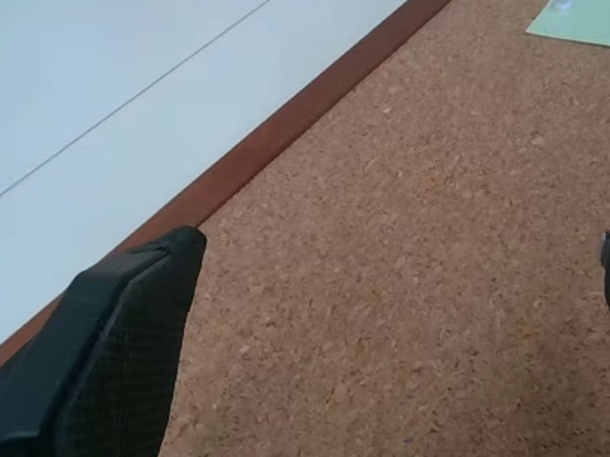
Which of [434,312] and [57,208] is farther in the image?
[57,208]

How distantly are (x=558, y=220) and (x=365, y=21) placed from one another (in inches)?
6.57

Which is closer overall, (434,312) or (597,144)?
(434,312)

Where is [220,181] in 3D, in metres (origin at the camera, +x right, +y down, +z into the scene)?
(-0.031, -0.018, 0.223)

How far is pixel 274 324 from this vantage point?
178mm

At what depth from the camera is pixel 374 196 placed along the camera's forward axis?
20.2 cm

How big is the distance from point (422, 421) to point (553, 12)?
0.625ft

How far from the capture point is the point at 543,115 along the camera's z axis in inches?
8.15

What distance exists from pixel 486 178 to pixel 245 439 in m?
0.110

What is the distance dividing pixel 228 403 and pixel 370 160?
0.098m

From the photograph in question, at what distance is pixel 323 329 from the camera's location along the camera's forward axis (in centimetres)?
17.3

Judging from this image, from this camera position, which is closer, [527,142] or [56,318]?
[56,318]

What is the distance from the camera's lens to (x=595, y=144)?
19.2cm

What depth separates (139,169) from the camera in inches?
10.32

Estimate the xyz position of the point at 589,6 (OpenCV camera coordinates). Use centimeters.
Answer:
(12.3, -9.6, 24.3)

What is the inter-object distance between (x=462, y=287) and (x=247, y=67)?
0.175 meters

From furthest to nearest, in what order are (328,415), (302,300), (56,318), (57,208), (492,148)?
(57,208) → (492,148) → (302,300) → (328,415) → (56,318)

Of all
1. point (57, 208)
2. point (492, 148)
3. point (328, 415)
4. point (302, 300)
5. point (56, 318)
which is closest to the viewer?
point (56, 318)

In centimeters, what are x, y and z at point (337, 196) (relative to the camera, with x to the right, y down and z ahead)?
(1.1, -1.1, 20.6)

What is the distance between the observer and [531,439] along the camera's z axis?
139mm

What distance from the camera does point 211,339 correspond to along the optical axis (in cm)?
18.0

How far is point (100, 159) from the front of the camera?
27.4cm

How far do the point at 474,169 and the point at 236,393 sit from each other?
105 millimetres
